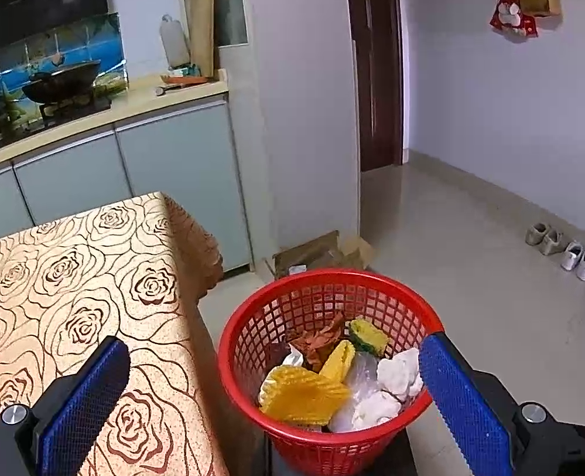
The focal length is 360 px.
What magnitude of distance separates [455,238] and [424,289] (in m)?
0.43

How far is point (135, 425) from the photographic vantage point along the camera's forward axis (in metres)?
0.24

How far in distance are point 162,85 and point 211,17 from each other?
0.41 meters

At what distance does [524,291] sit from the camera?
1251 mm

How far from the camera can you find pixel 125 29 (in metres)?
1.29

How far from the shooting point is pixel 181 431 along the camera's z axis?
0.777 ft

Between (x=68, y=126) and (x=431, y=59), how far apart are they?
202.0cm

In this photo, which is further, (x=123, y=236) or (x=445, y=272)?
(x=445, y=272)

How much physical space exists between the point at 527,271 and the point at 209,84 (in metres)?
1.49

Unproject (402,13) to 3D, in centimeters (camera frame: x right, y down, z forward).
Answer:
(72.4, -143.2, 191.9)

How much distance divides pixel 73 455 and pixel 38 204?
119.8 cm

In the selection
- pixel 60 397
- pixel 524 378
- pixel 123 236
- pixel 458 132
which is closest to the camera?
pixel 60 397

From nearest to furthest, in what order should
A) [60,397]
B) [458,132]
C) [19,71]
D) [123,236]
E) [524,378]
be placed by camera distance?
[60,397] < [123,236] < [524,378] < [19,71] < [458,132]

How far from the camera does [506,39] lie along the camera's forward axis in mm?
1417

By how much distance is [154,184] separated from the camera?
3.759 feet

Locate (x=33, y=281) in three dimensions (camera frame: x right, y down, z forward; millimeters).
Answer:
(-367, 61, 414)

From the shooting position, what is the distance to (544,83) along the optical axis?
4.390 feet

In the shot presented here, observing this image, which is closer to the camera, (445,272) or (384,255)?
(445,272)

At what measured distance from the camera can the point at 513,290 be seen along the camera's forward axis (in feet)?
4.17

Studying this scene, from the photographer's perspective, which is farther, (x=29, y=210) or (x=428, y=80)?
(x=428, y=80)

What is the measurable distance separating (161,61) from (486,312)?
1738mm

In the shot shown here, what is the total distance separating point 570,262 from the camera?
4.197ft

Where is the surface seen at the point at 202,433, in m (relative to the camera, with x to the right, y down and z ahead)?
(-0.066, 0.146, 0.236)
